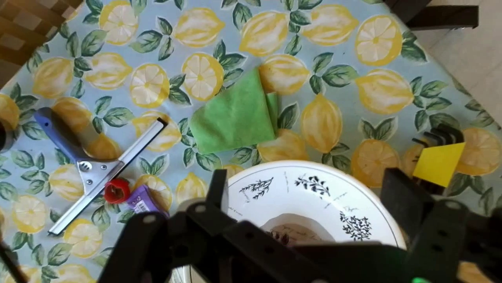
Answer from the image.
longest dimension the green cloth at (232, 124)
Use inches. A rough figure will do. Tell me briefly.
Answer: At full length, the green cloth at (232, 124) measures close to 6 inches.
How wide does the green cloth at (232, 124) measure (inches)? A rough figure will do. Tell me briefly.
Answer: Measured across, the green cloth at (232, 124) comes to 4 inches.
If I'm looking through this camera, how far away is the lemon-print cloth at (142, 57) (inches)? A rough figure will do. Tell me briefly.
Answer: The lemon-print cloth at (142, 57) sits 20 inches from the camera.
Work out how far the green cloth at (232, 124) is from the camera's viewpoint. Use inches. A rough figure will do. Tell me briefly.
Answer: The green cloth at (232, 124) has a depth from the camera of 19 inches.
